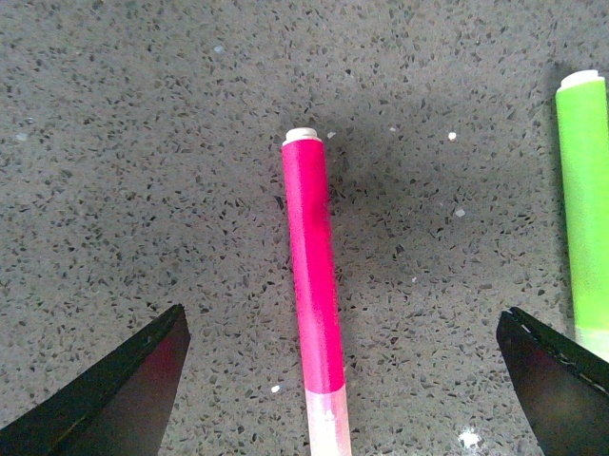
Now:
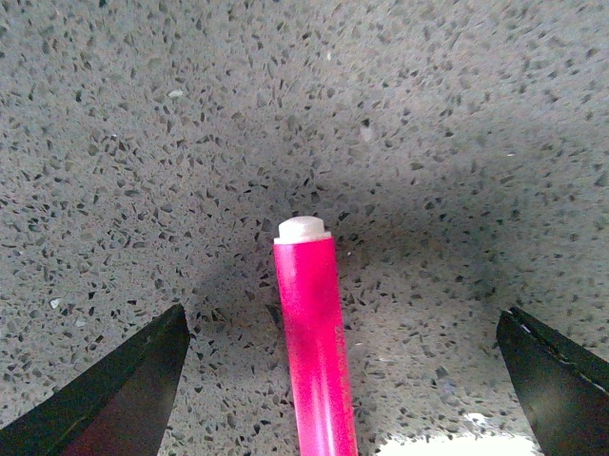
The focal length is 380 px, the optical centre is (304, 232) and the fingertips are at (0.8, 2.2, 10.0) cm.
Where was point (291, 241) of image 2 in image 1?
[295, 140]
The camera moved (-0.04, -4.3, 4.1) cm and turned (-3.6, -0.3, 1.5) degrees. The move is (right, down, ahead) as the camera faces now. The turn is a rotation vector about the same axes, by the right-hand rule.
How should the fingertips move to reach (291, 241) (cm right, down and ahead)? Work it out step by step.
In image 1: (295, 140)
Lens distortion: small
Corrected for the turn = (295, 140) rotated by (3.6, 0.3, -1.5) degrees = (294, 115)
Disparity in y = 115 - 241 = -126 px
Pixels from centre = 115 - 232 = -117 px
Depth = (focal length * move down - pixels from centre * move ahead) / disparity = (380 * (-4.3) - (-117) * 4.1) / (-126) = (-1634 - (-479.7)) / (-126) = -1154.3 / (-126) = 9.2 cm
Right of the camera = (x - centre x) * depth / focal length = (291 - 304) * 9.2 / 380 = -0.3 cm
Down from the camera = (y - centre y) * depth / focal length = (241 - 232) * 9.2 / 380 = 0.2 cm
Offset = (right, down, depth) - fingertips = (-0.3, 0.2, 9.2) - (0.8, 2.2, 10.0) = (-1.1, -2.0, -0.8) cm
Would the fingertips close on that exact spot? no
